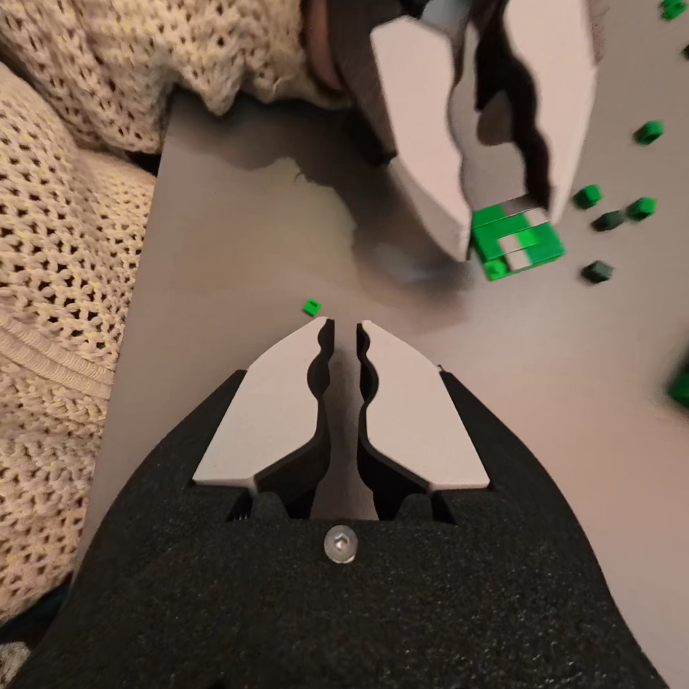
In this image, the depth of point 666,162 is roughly 19cm.
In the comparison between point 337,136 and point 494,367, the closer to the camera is point 494,367.
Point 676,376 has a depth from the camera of 16cm.
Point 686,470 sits 15cm from the camera.
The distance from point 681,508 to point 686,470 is 2cm.
